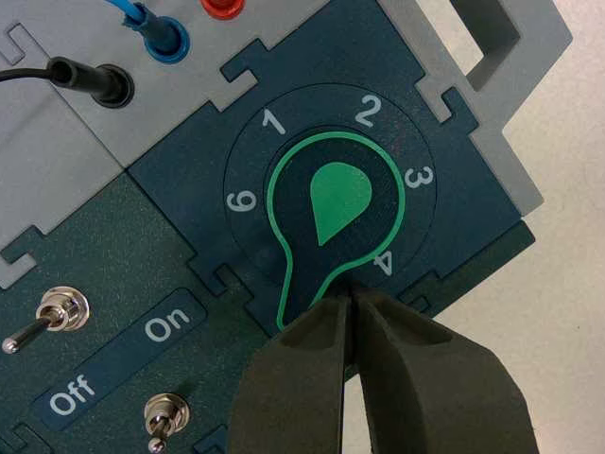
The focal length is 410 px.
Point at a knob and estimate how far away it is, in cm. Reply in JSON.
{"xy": [341, 189], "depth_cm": 12.0}
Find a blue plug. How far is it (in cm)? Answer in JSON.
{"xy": [157, 33], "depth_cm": 11.4}
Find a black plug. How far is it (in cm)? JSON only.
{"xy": [92, 79], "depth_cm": 11.2}
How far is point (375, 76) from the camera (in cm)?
13.5
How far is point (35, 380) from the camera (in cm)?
14.9
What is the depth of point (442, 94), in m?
0.14
